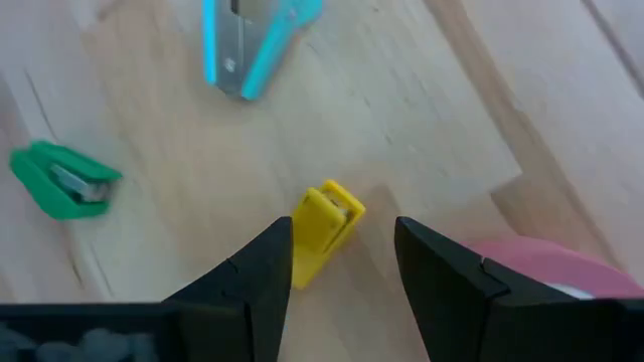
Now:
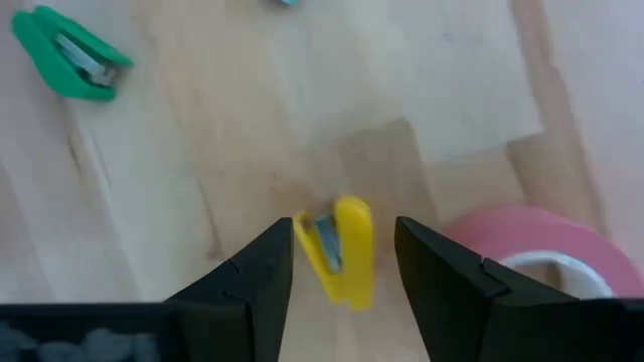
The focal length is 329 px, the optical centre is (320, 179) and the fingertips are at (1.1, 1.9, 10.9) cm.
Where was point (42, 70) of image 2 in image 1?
[40, 201]
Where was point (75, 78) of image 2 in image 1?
[70, 202]
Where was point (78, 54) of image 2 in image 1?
[70, 179]
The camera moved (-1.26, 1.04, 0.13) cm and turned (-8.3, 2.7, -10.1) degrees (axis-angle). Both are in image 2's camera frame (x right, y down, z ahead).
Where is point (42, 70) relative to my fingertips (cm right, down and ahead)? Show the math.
Same point in image 1: (40, 201)
Lens distortion: small
With the camera's turn undone = (40, 201) rotated by (8.3, -2.7, 10.1) degrees = (13, 100)
Parallax in y = 100 - 70 = 30 px
Pixels from centre = 100 - 179 = -79 px
Depth = (focal length × move down - pixels from centre × move ahead) / parallax = (329 × 1.04 - (-79) × 0.13) / 30 = (342.16 - (-10.27)) / 30 = 352.43 / 30 = 11.7 cm
Right of the camera = (x - centre x) × depth / focal length = (42 - 320) × 11.7 / 329 = -9.9 cm
Down from the camera = (y - centre y) × depth / focal length = (70 - 179) × 11.7 / 329 = -3.9 cm
From the fingertips = (right, down, depth) - fingertips = (-9.9, -3.9, 11.7) - (1.1, 1.9, 10.9) = (-11.0, -5.8, 0.8) cm
If I closed now, would that point be between the fingertips? no
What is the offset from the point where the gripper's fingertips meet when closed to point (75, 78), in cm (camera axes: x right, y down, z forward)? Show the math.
Same point in image 1: (70, 202)
Lens distortion: small
With the camera's turn undone = (70, 202) rotated by (8.3, -2.7, 10.1) degrees = (46, 107)
Parallax in x = 46 - 75 = -29 px
Pixels from centre = 46 - 320 = -274 px
Depth = (focal length × move right - pixels from centre × move ahead) / parallax = (329 × (-1.26) - (-274) × 0.13) / (-29) = (-414.54 - (-35.62)) / (-29) = -378.92 / (-29) = 13.1 cm
Right of the camera ≈ -9.9 cm
Down from the camera ≈ -4.1 cm
From the fingertips = (right, down, depth) - fingertips = (-9.9, -4.1, 13.1) - (1.1, 1.9, 10.9) = (-11.0, -6.0, 2.2) cm
If I closed now, would that point be between the fingertips? no
